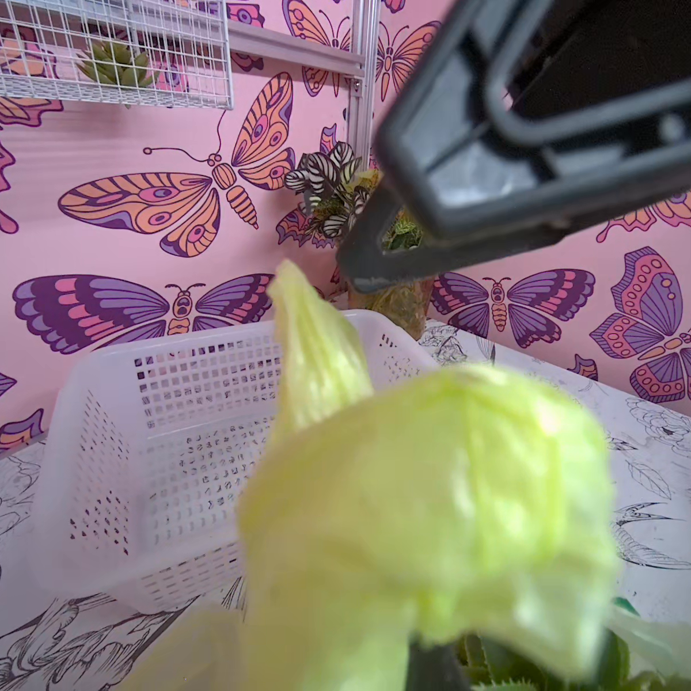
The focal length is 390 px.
> If the image were rotated by two quarter turns, would the white perforated basket at (166, 406) sit on the left or right?
1: right 2: left
1
> Suppose the white perforated basket at (166, 406) gets flicked horizontally so it crosses the whole picture before leaving. Does it go right or left?
1: right 2: left
1
